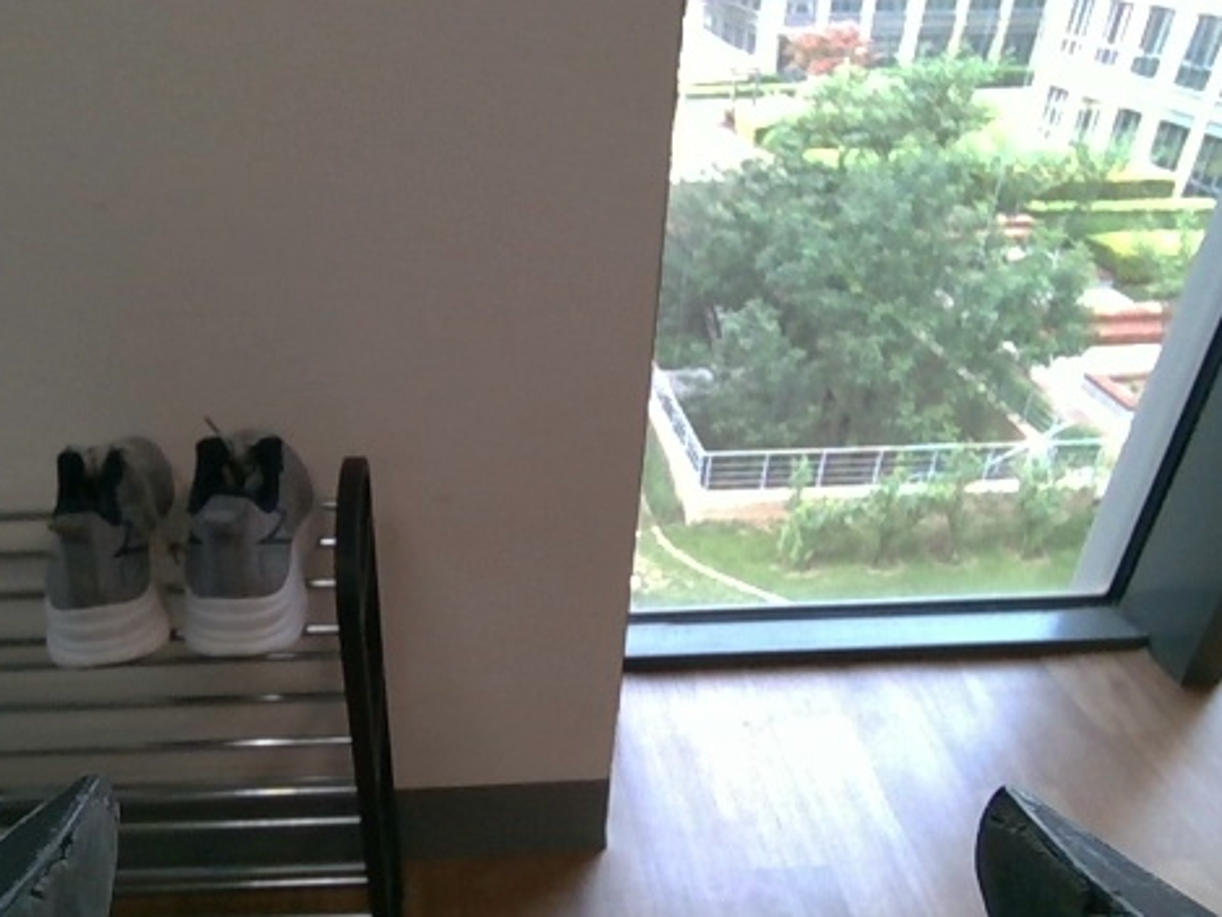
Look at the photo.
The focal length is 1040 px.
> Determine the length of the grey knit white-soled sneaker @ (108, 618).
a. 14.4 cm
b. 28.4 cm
a.
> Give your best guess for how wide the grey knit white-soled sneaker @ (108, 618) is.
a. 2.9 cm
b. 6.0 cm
b.
